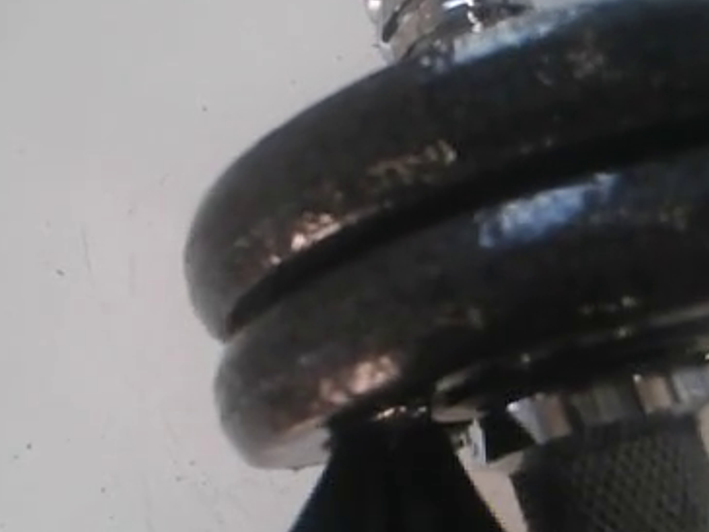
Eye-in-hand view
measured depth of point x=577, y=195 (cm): 8.5
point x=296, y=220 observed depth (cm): 9.6
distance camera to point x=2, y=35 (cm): 26.3
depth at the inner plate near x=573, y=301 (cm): 8.2
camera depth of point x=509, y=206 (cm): 8.6
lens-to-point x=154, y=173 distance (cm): 23.4
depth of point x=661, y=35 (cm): 8.6
